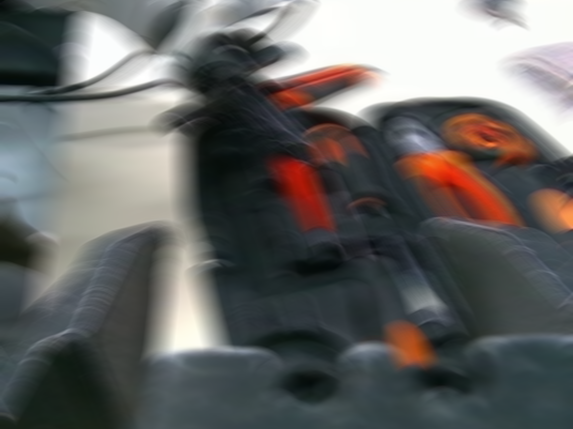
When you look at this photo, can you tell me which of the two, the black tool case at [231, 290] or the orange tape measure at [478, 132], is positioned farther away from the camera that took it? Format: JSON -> {"value": "orange tape measure"}
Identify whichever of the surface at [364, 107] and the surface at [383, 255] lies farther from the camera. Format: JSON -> {"value": "surface at [364, 107]"}
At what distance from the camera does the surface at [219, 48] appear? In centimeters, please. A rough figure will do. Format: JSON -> {"value_cm": 28}
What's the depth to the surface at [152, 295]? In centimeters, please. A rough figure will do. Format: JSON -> {"value_cm": 8}
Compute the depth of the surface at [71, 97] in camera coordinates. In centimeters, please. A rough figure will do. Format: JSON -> {"value_cm": 35}
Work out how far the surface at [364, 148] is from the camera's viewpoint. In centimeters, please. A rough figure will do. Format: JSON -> {"value_cm": 32}
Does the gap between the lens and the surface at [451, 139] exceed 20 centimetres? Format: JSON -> {"value": true}
